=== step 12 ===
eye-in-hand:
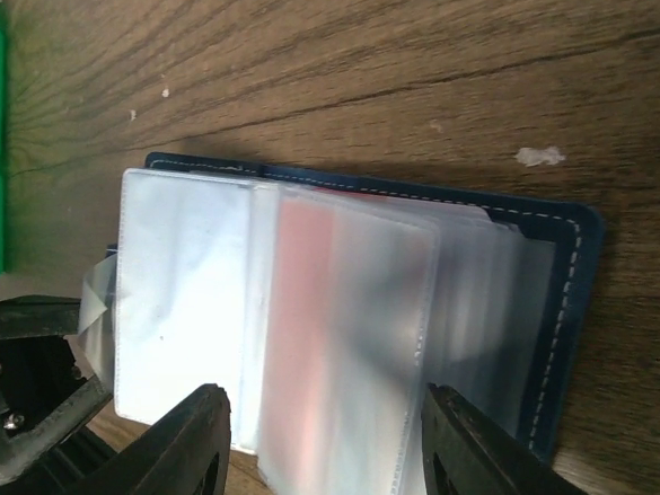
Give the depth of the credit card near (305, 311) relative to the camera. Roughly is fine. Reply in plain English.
About 0.12 m from the camera.
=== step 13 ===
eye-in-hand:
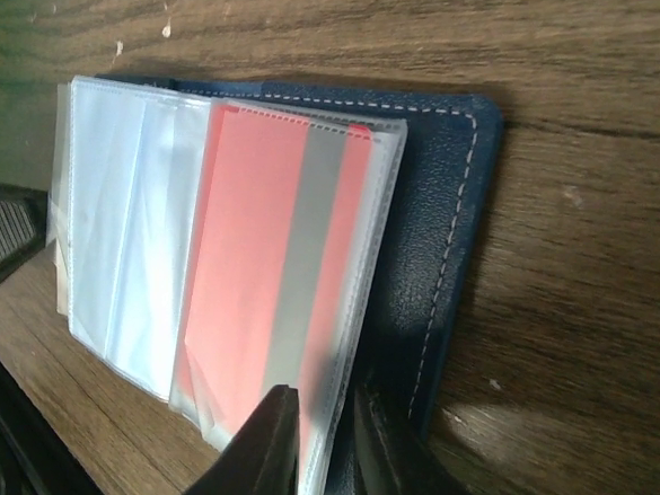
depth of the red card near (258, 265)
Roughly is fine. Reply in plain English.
About 0.11 m.
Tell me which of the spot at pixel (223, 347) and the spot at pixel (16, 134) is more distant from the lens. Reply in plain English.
The spot at pixel (16, 134) is deeper.
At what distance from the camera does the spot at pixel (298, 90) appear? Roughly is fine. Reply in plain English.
Somewhere near 0.10 m.
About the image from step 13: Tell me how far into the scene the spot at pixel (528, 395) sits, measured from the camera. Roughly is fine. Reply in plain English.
It's roughly 0.08 m from the lens.
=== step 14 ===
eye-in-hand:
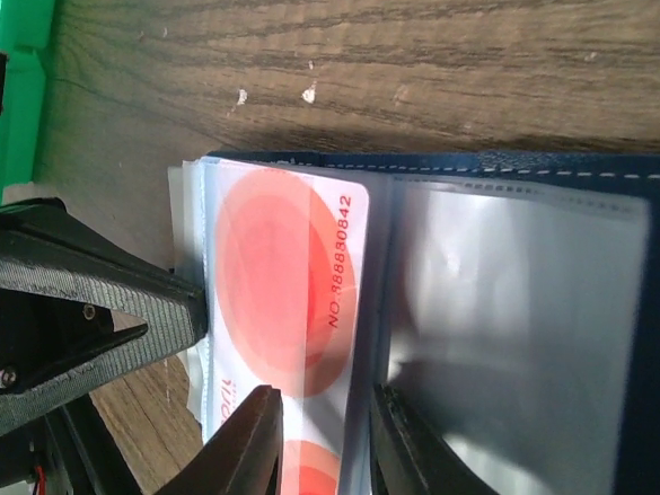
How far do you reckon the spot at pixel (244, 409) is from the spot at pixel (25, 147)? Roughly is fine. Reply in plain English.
approx 0.36 m
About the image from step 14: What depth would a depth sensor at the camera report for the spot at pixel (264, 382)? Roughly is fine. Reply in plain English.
0.11 m or so.
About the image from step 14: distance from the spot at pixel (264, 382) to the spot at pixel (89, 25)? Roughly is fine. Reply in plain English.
Close to 0.25 m.
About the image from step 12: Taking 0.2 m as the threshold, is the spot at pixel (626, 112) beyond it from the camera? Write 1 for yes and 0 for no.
0
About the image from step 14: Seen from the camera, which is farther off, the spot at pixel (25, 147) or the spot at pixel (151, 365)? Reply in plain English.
The spot at pixel (25, 147) is further away.
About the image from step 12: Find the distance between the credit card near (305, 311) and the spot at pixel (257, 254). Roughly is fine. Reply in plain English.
Close to 0.03 m.
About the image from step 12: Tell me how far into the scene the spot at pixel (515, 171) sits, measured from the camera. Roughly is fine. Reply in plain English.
Roughly 0.10 m.
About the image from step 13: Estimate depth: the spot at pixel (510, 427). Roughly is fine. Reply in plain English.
The depth is 0.08 m.
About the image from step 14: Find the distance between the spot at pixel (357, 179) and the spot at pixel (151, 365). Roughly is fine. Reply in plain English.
Straight line: 0.16 m.
